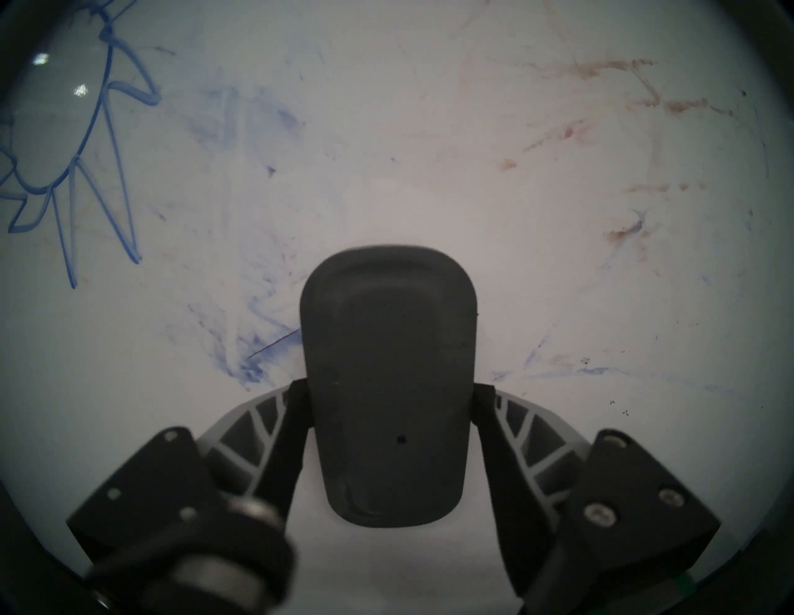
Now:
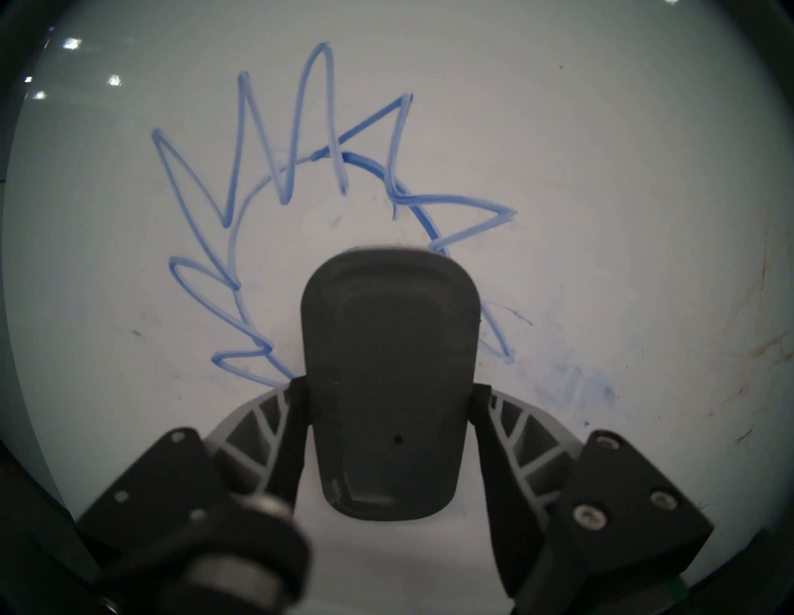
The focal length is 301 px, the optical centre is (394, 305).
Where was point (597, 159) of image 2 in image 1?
out of view
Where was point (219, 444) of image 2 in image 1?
on the gripper
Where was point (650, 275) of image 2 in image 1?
out of view
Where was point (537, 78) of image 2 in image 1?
out of view
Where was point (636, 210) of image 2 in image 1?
out of view
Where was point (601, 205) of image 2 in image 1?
out of view
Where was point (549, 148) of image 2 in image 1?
out of view
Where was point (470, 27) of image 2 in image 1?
out of view
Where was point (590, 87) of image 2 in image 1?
out of view
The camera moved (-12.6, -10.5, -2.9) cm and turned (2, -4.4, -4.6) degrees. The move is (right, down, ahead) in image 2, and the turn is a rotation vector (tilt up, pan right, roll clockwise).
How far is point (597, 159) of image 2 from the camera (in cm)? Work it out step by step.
Match in image 1: out of view, so can't triangulate
Estimated depth ≈ 10.6 cm
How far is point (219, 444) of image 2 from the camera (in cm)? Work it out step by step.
Match in image 1: it moves with the camera, so can't triangulate
Estimated depth ≈ 6.9 cm
